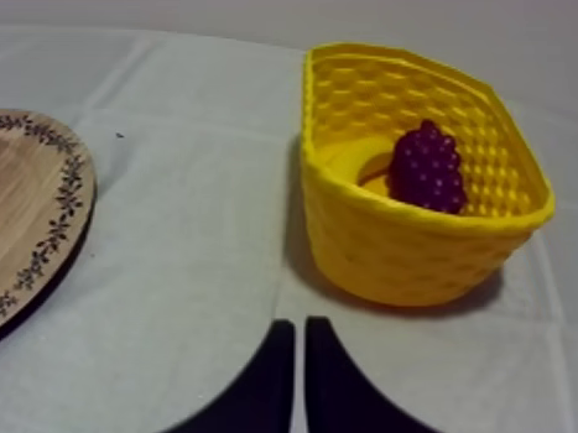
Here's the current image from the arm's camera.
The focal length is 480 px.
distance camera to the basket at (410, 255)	28cm
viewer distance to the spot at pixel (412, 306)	33cm
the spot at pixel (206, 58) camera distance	56cm
